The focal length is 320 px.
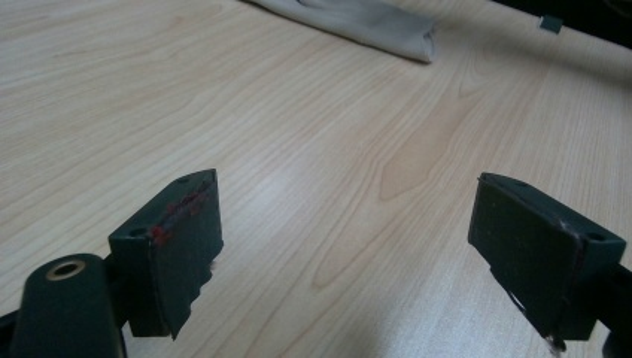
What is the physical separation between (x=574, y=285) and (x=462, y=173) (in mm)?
129

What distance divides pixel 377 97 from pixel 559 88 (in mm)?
168

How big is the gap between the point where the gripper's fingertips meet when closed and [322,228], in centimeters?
4.0

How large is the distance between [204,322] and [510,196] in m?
0.107

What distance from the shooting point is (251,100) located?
206 mm

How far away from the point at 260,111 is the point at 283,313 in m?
0.124

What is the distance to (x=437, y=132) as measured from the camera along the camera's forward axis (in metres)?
0.209

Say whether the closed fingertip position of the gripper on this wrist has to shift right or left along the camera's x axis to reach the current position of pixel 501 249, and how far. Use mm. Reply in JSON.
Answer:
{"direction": "right", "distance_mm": 39}

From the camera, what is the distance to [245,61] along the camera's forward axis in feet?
0.771

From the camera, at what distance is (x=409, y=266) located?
0.467ft

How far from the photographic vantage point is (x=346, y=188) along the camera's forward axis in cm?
16.7

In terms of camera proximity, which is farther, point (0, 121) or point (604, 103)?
point (604, 103)

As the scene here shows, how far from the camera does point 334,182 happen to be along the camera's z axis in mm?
169

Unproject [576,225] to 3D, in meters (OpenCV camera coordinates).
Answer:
(0.053, 0.010, 0.066)

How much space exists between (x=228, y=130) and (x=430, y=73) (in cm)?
16.8

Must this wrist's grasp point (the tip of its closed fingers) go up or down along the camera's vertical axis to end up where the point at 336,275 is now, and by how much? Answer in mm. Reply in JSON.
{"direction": "down", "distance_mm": 33}

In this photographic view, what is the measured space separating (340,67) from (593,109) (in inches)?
8.02

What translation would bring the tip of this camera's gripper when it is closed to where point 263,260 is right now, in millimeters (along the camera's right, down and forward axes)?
(-32, 26, 22)

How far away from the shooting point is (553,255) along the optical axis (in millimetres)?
68

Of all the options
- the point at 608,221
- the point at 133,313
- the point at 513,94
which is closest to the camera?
the point at 133,313

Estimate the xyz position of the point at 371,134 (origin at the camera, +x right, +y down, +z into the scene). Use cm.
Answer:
(3.4, -2.7, 19.9)

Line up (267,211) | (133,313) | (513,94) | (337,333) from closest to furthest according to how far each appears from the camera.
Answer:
(133,313) < (337,333) < (267,211) < (513,94)

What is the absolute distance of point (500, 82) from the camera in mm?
263

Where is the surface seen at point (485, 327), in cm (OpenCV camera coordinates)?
(6.8, 5.9, 12.8)

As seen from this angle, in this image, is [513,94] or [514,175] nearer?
[514,175]

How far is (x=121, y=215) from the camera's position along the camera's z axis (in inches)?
5.54

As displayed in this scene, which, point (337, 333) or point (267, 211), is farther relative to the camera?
point (267, 211)
